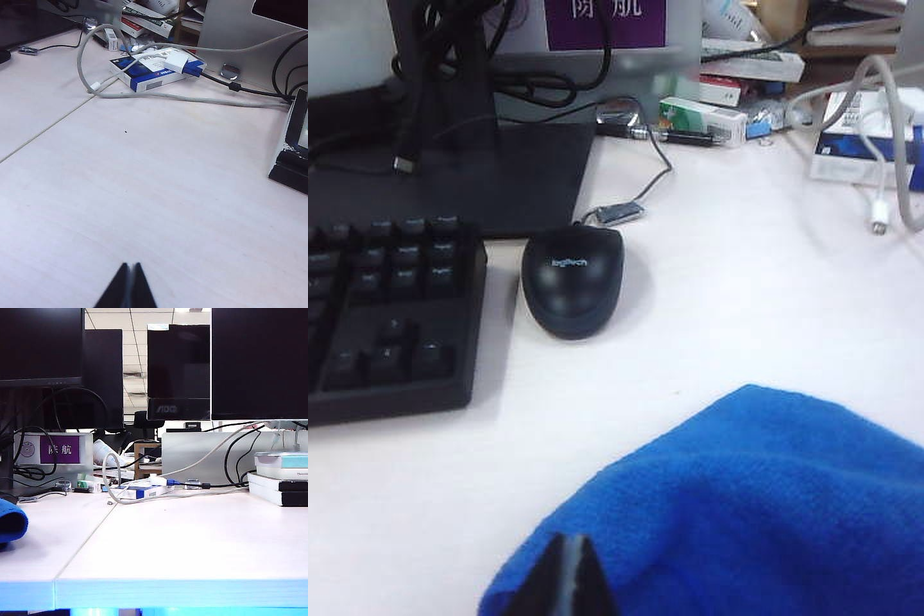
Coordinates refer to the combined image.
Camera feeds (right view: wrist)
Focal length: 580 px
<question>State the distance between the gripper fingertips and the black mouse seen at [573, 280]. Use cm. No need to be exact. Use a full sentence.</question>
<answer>The black mouse seen at [573, 280] lies roughly 24 centimeters from the fingertips.</answer>
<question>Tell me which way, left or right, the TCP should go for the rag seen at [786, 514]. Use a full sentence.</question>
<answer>To center on the rag seen at [786, 514], the arm must translate right.</answer>
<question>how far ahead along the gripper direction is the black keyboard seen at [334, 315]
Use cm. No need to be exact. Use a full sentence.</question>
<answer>The fingertips would come level with the black keyboard seen at [334, 315] after a forward move of 20 centimeters.</answer>
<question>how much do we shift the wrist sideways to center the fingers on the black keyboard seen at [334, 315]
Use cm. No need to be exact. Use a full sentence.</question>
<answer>I need to move sideways to line up with the black keyboard seen at [334, 315], and the move is 15 centimeters to the left.</answer>
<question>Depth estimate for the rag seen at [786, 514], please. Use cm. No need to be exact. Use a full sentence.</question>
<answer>From the viewpoint of this photo, the rag seen at [786, 514] is 17 centimeters away.</answer>
